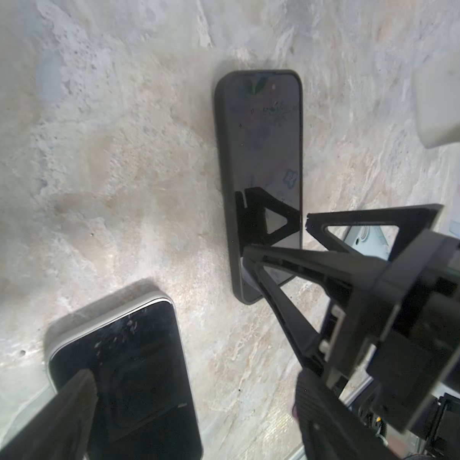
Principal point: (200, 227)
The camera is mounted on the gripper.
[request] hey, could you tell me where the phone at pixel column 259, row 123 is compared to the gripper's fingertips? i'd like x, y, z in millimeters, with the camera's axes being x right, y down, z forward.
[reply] [44, -121, 79]
